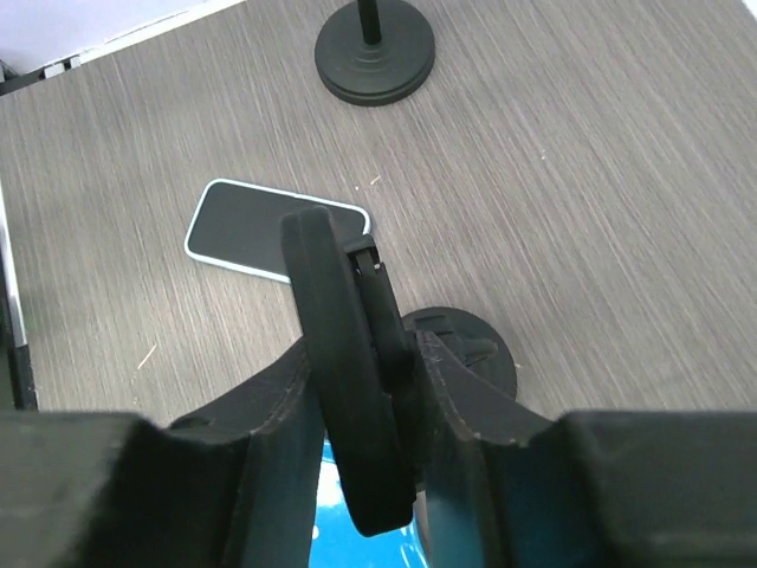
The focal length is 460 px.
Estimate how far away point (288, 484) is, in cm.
7.2
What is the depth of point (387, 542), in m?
0.32
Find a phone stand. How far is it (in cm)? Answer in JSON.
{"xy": [371, 62], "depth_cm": 41.2}
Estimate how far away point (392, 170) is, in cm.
40.4
